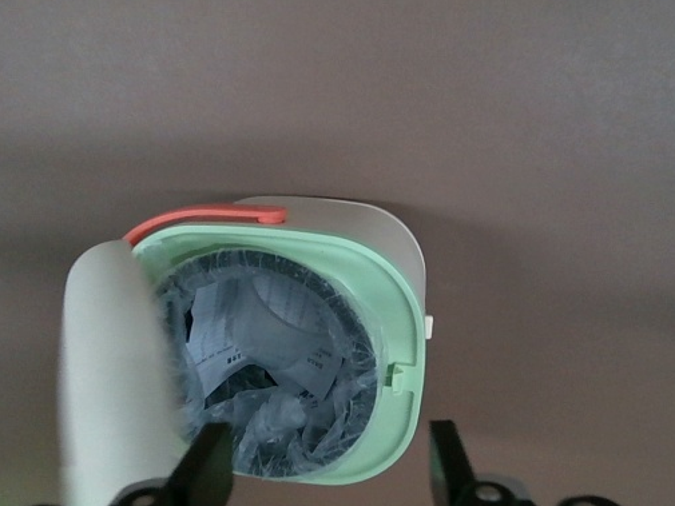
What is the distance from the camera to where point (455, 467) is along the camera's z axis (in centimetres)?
11.6

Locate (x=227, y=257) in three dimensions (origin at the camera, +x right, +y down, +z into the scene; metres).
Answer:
(-0.060, 0.002, 0.288)

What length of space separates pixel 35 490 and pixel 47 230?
1.016ft

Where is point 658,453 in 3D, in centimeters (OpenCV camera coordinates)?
(28.3, 17.7, 43.5)

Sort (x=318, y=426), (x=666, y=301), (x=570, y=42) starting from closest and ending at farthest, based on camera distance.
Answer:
(x=318, y=426)
(x=570, y=42)
(x=666, y=301)

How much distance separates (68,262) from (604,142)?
1.606ft

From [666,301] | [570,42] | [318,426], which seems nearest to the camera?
[318,426]

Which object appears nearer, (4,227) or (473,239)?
(473,239)

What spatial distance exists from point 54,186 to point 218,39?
0.211m

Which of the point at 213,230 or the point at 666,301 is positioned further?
the point at 666,301

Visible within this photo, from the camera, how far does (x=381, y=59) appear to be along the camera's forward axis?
40.3 centimetres

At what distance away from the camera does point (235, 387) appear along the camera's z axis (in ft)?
1.027

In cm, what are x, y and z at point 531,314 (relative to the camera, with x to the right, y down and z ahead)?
(16.5, 5.2, 42.8)

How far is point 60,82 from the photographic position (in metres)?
0.463

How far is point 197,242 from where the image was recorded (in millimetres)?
296

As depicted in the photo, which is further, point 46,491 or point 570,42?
point 46,491

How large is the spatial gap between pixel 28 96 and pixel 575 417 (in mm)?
565

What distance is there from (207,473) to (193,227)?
187mm

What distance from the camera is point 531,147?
39.5 centimetres

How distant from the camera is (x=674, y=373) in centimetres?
41.5

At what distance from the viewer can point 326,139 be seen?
0.427 m

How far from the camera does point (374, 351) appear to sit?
0.888 ft

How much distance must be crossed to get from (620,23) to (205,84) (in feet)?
1.073
